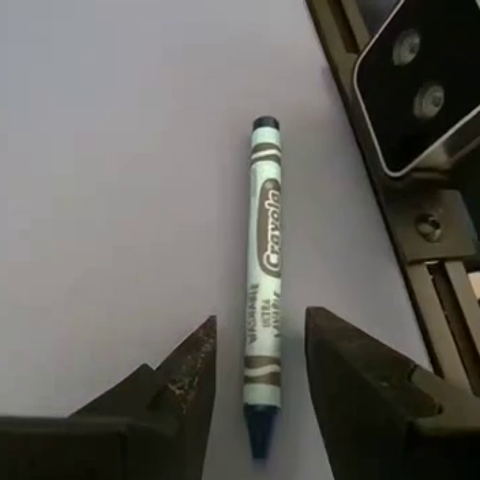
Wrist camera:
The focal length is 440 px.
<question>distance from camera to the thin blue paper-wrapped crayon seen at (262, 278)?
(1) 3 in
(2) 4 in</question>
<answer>2</answer>
